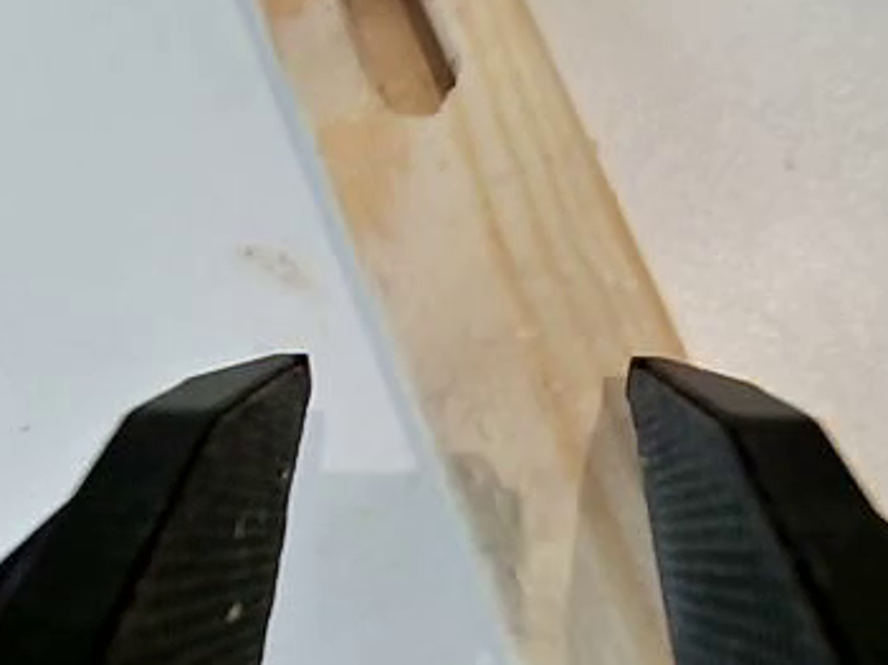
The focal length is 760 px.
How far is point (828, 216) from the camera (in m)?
0.12
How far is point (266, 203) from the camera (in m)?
0.13
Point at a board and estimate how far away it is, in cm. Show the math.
Position in the image: (517, 297)
Edges: (368, 277), (609, 184)
Size in pixels = √((609 − 368)² + (277 − 184)²) = 258 px
Real size ≈ 3.7 cm
Distance = focal length × real size ÷ size in pixels = 760 × 3.7 ÷ 258 = 10.9 cm
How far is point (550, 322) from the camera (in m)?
0.11
